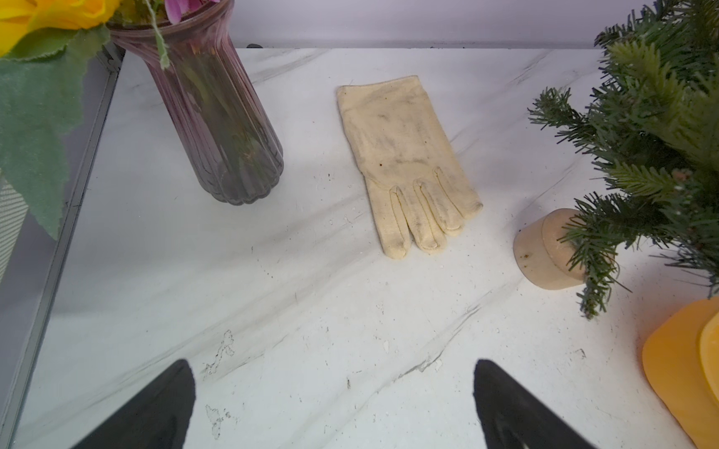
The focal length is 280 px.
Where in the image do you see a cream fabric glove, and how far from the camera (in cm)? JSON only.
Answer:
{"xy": [407, 161], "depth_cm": 37.6}

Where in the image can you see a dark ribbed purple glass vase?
(221, 131)

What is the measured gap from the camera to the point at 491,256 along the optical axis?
0.354 metres

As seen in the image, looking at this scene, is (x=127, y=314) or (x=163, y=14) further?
(x=127, y=314)

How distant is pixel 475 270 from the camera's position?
0.345m

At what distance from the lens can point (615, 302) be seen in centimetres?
35.5

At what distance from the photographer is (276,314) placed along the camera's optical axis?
0.974 ft

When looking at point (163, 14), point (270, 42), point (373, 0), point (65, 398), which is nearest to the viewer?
point (163, 14)

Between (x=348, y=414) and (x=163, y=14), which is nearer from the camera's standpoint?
(x=163, y=14)

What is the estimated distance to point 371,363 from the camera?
29.4 cm

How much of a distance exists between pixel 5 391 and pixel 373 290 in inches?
13.77

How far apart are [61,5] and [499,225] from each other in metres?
0.403

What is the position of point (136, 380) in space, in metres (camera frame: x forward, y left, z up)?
(0.259, 0.217, -0.142)

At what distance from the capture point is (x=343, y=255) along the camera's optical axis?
1.079 ft

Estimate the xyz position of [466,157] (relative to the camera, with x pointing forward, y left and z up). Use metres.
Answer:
(0.400, -0.146, 0.088)

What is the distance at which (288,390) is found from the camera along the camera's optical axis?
275 millimetres

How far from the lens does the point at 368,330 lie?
30.5 centimetres

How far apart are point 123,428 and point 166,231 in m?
0.302

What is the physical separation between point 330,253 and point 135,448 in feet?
0.865
